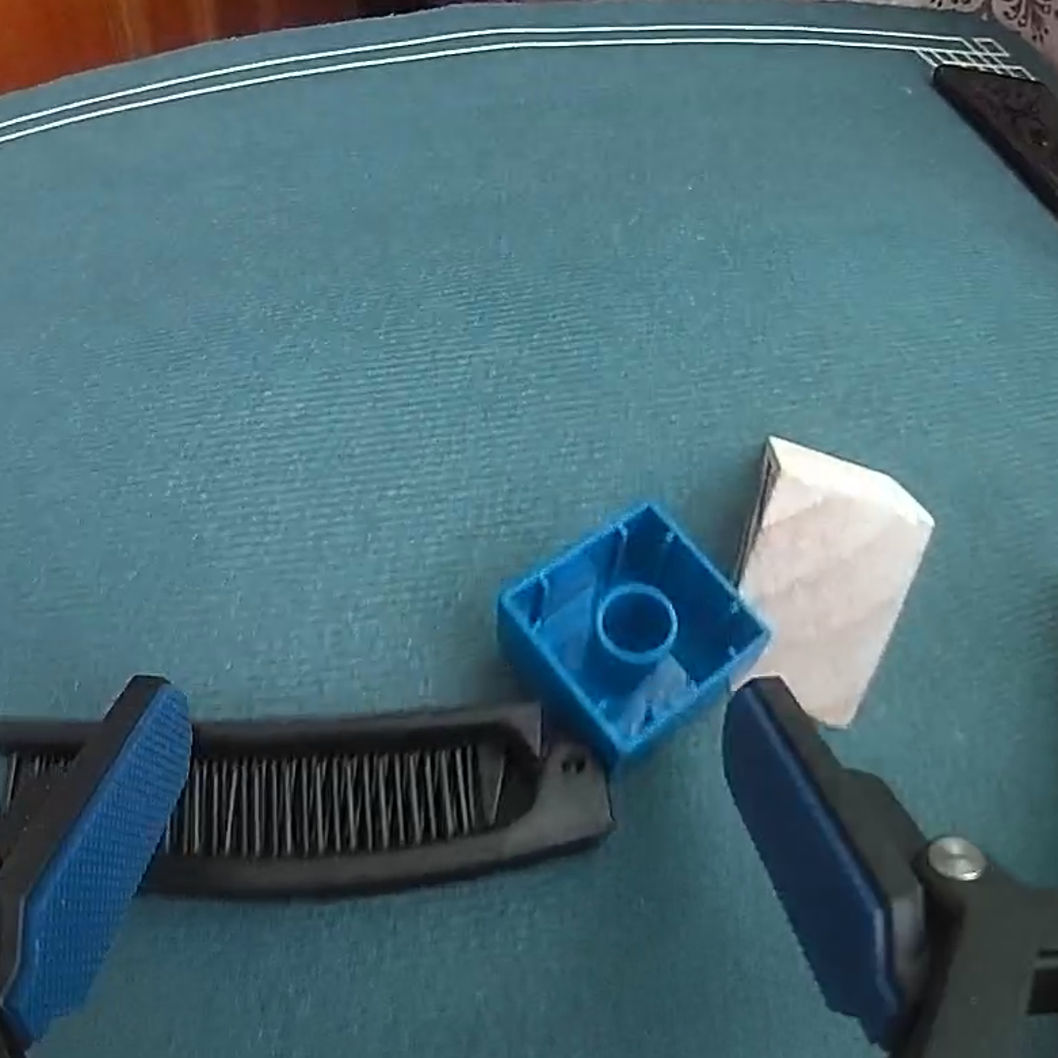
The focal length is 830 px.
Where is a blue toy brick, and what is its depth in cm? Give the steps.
Position in the image: (625, 633)
Endpoints: (545, 703), (711, 562)
Apparent span = √((711 - 545)² + (703 - 562)²) = 218 px
True span ≈ 3.4 cm
Depth = focal length × true span / apparent span = 830 × 3.4 / 218 = 12.9 cm
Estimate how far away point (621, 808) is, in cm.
12.8
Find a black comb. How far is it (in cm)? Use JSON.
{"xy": [294, 805], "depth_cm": 11.5}
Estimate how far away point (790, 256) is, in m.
0.22
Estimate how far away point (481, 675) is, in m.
0.14
